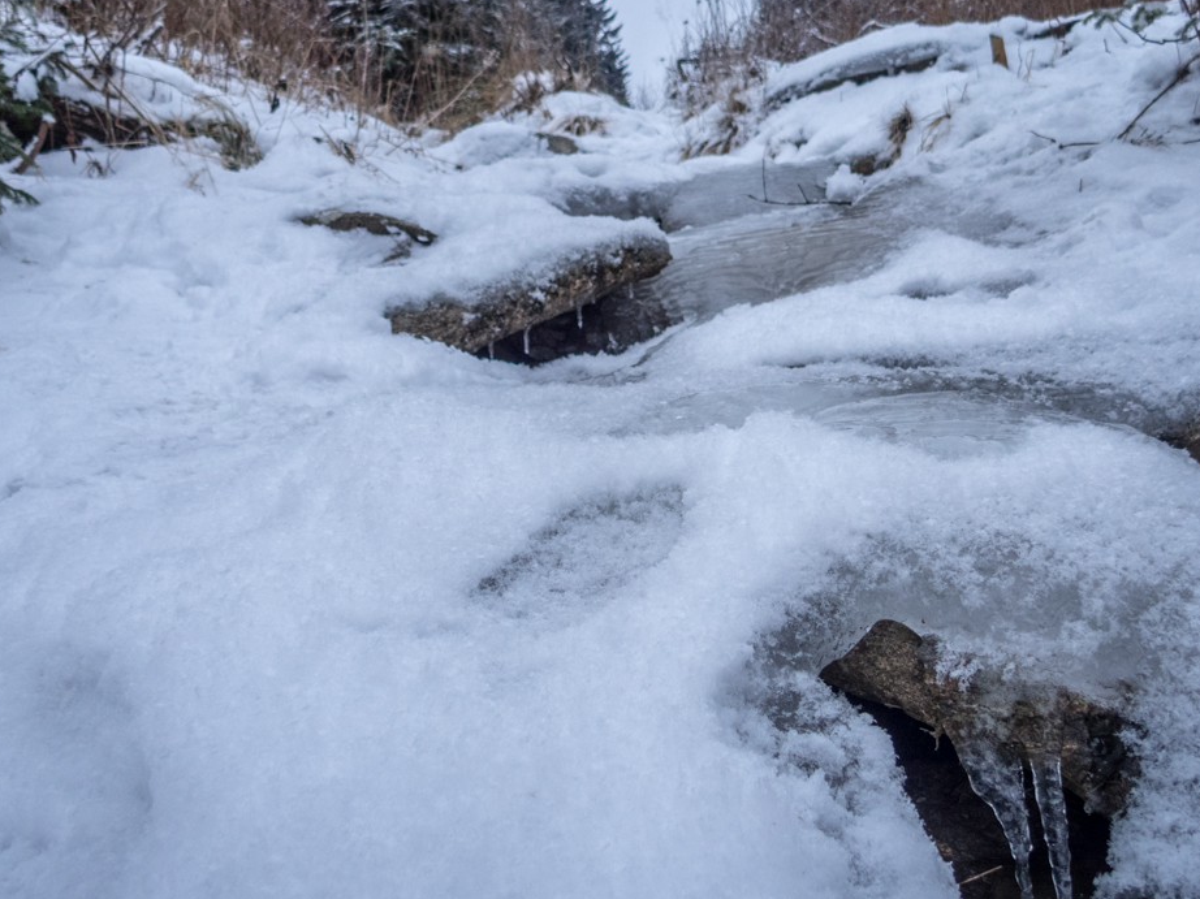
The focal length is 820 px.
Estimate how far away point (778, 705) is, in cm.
68.0
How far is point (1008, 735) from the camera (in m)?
0.651
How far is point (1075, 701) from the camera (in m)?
0.655
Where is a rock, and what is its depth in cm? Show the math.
Pixel: (992, 711)
Edges: (847, 653), (1136, 772)
Size in the image = √((1136 - 847)² + (772 - 653)²) = 313 px
Physical size ≈ 25.0 cm
Distance from the camera = focal length × physical size / size in the image = 820 × 25.0 / 313 = 65.5 cm
